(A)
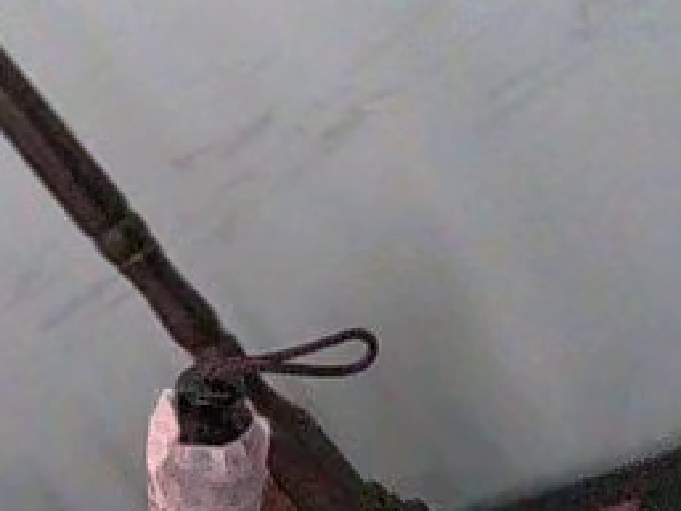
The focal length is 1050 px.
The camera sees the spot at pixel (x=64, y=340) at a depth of 41.8 centimeters.
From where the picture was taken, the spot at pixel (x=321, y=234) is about 37.7 centimeters away.
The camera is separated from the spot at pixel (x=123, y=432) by 44.1 centimeters.
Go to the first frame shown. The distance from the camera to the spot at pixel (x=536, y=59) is 33.7 centimeters.
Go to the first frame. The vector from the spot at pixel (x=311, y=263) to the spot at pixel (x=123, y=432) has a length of 12.4 centimeters.
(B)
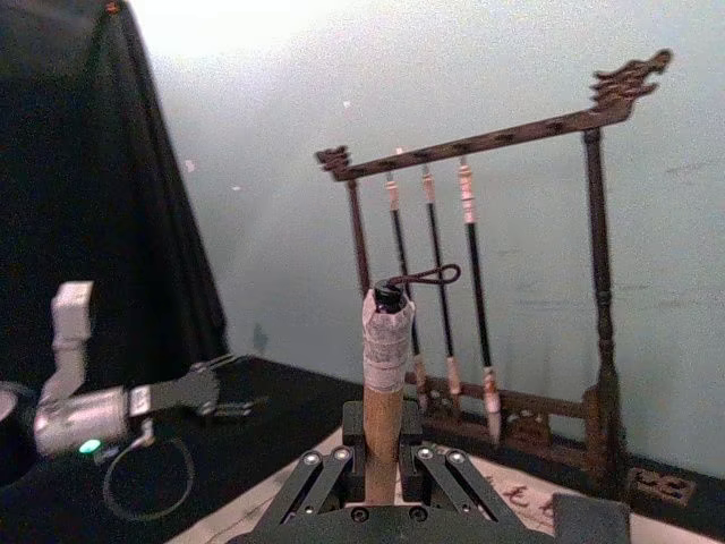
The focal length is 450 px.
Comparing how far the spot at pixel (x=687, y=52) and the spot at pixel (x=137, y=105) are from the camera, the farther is the spot at pixel (x=137, y=105).
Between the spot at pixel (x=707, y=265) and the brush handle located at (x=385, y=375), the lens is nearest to the brush handle located at (x=385, y=375).
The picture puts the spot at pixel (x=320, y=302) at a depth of 80.4 centimeters.
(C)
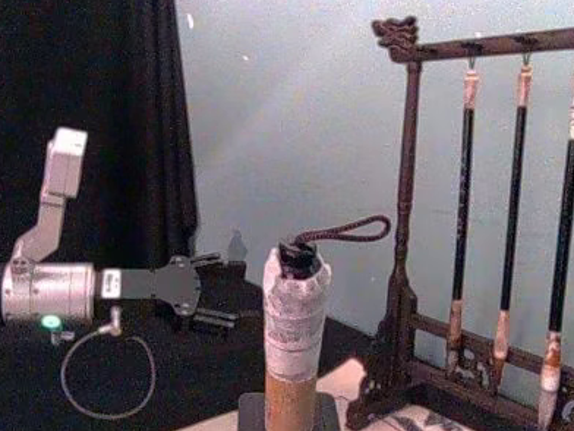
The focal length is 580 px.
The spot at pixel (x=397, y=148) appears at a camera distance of 69.8 centimeters.
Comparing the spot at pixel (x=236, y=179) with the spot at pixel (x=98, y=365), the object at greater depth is the spot at pixel (x=236, y=179).
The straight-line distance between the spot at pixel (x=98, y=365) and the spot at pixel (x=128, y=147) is 53.9 centimeters.
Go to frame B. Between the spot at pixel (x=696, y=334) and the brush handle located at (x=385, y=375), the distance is 41.3 centimeters.
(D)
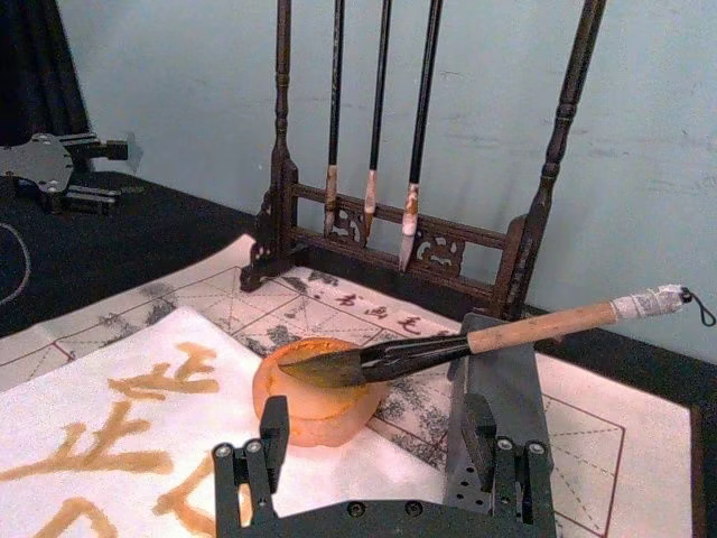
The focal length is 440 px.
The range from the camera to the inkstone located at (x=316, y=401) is 30.2 centimeters.
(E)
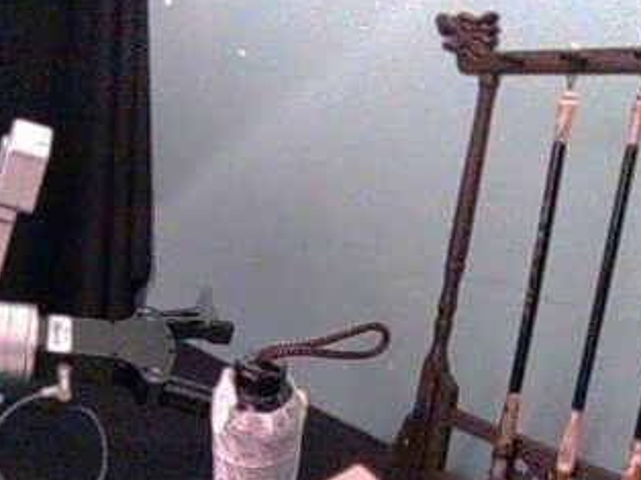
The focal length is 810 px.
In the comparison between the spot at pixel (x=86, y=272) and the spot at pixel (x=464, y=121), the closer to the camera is the spot at pixel (x=464, y=121).
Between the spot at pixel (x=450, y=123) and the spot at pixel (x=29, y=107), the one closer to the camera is the spot at pixel (x=450, y=123).
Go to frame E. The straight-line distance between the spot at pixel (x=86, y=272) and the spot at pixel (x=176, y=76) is 29.6 centimeters.
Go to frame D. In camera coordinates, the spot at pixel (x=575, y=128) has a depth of 39.9 centimeters.
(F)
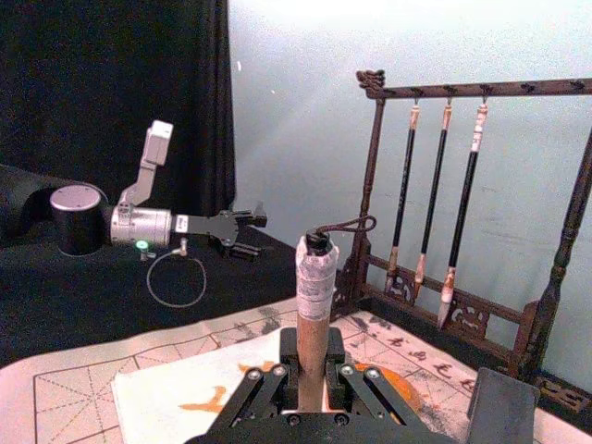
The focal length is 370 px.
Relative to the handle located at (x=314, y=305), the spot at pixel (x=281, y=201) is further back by 82.0 centimeters.
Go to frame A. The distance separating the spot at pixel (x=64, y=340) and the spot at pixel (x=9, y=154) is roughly 8.4 centimeters.
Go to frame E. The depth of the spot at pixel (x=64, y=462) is 64.8 centimeters.
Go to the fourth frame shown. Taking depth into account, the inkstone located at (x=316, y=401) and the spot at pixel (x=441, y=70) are 35.0 centimeters apart.
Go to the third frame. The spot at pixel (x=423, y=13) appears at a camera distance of 64.3 centimeters.
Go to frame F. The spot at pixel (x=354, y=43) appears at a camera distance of 69.1 centimeters.
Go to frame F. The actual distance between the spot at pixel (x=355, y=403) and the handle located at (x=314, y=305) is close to 3.9 centimeters.
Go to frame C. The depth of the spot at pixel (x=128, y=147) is 110.0 centimeters.
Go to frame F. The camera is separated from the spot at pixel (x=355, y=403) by 12.7 centimeters.
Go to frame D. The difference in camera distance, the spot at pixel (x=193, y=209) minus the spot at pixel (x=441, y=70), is 24.3 centimeters.
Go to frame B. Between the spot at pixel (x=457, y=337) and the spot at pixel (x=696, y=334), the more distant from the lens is the spot at pixel (x=457, y=337).
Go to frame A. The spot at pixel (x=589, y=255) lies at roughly 36.9 centimeters from the camera.
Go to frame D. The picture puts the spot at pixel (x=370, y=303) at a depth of 45.4 centimeters.
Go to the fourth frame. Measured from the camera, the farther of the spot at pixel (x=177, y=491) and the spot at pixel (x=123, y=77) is the spot at pixel (x=123, y=77).
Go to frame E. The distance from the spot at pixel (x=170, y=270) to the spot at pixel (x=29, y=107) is 29.1 centimeters.
